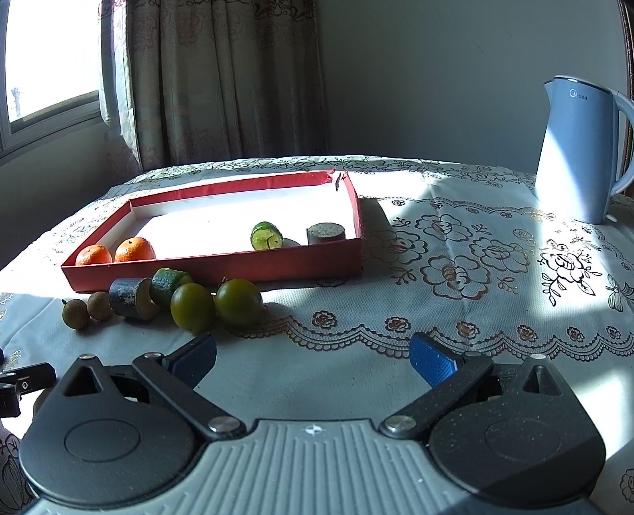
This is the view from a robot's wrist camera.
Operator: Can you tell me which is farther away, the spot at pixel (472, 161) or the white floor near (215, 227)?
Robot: spot at pixel (472, 161)
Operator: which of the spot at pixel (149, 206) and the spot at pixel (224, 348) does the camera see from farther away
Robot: spot at pixel (149, 206)
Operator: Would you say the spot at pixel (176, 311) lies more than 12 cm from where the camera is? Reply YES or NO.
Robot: YES.
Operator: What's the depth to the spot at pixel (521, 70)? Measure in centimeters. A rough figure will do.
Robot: 78
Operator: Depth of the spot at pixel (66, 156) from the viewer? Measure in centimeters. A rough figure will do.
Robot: 63
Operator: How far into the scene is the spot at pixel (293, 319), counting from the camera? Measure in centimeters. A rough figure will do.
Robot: 21
